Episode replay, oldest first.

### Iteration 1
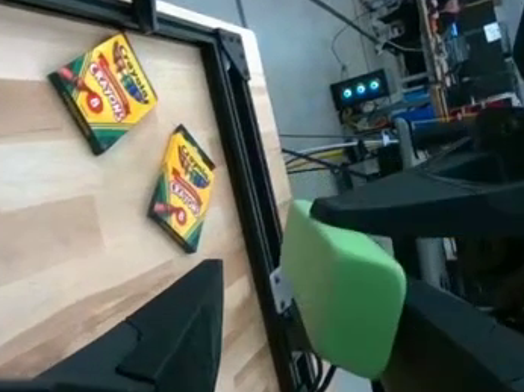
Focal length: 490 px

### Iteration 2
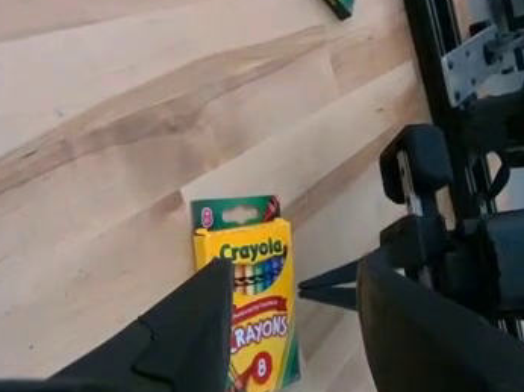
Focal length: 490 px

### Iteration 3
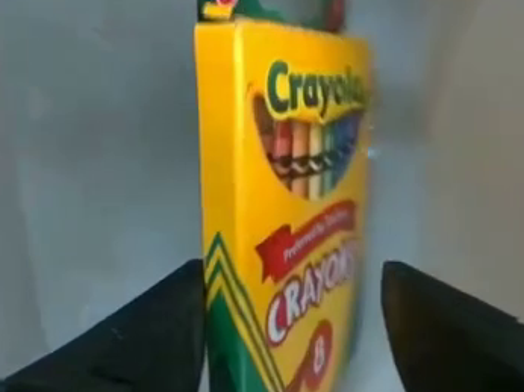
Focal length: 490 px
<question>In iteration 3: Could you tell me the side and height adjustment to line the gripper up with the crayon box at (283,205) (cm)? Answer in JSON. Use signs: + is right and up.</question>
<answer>{"right_cm": -0.4, "up_cm": 2.0}</answer>
